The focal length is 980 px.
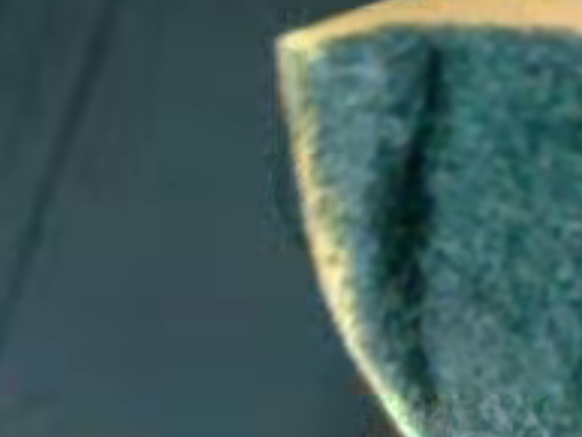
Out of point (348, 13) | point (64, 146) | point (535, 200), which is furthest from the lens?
point (64, 146)

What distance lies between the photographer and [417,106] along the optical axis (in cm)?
7.6

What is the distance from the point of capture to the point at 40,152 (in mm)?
225

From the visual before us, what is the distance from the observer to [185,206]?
217 mm

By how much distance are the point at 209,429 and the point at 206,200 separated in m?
0.050

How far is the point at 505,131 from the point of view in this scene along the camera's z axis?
0.238ft

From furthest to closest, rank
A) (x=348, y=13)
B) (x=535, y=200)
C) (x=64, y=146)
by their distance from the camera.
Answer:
(x=64, y=146) > (x=348, y=13) > (x=535, y=200)

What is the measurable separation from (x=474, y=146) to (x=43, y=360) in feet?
0.576

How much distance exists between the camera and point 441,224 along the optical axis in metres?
0.076

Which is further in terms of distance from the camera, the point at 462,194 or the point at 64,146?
the point at 64,146

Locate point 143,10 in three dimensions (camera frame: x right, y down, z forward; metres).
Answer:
(-0.029, -0.043, 0.212)

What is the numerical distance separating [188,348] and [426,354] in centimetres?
14.8

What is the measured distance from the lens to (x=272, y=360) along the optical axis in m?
0.216

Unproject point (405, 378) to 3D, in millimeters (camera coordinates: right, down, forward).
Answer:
(9, 13, 78)

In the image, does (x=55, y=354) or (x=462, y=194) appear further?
(x=55, y=354)

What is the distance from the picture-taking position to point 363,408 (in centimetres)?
21.2

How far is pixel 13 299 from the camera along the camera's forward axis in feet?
0.764

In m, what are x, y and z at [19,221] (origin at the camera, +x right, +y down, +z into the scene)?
(-0.055, 0.000, 0.229)

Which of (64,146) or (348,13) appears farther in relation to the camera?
(64,146)

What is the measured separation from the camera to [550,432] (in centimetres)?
7.4

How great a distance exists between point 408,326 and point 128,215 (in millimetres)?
149

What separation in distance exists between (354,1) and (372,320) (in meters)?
0.129
